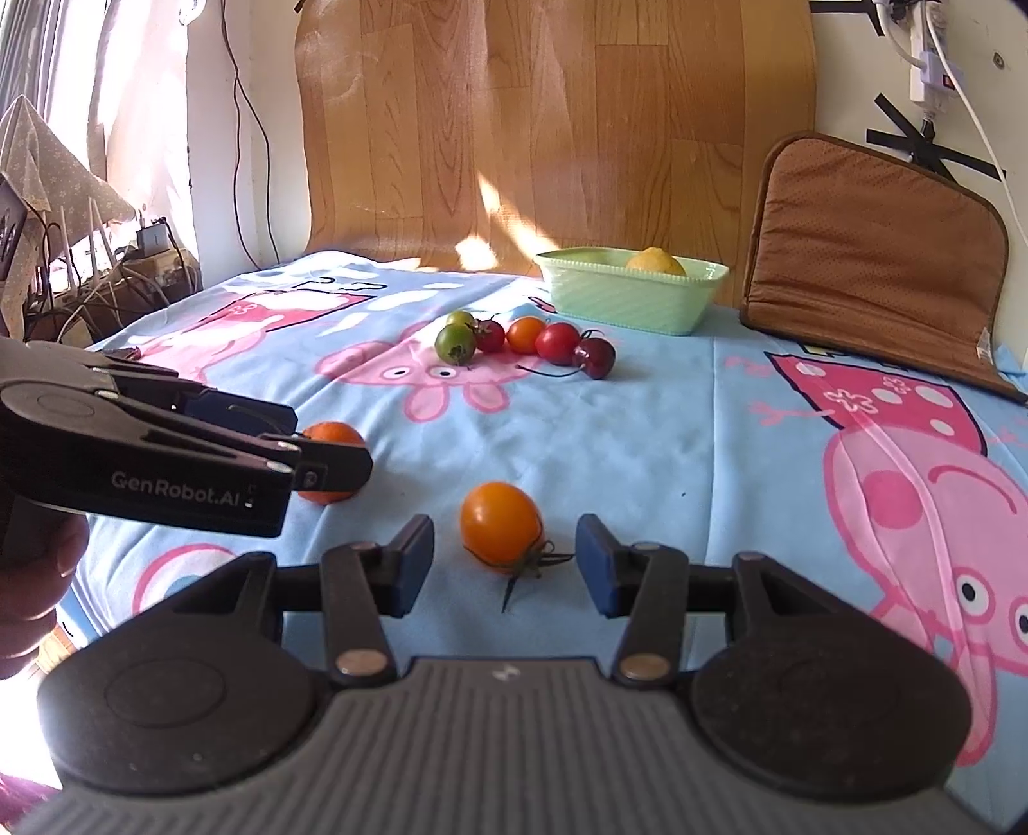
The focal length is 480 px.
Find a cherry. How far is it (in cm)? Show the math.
Location: (558, 340)
Endpoints: (551, 363), (562, 322)
Size in the image = sqrt((562 - 551)^2 + (363 - 322)^2) = 42 px
True size ≈ 2.9 cm
Distance from the camera = focal length * true size / size in the image = 480 * 2.9 / 42 = 33.1 cm
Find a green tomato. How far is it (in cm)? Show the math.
Location: (455, 343)
Endpoints: (434, 344), (475, 344)
Size in the image = 475 - 434 = 41 px
True size ≈ 2.8 cm
Distance from the camera = focal length * true size / size in the image = 480 * 2.8 / 41 = 32.8 cm
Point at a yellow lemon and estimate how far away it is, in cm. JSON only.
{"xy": [651, 259], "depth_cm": 43.7}
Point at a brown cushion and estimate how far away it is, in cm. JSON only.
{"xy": [872, 256], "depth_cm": 41.9}
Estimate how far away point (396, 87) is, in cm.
56.7
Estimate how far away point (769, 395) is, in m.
0.28
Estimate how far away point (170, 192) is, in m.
0.64
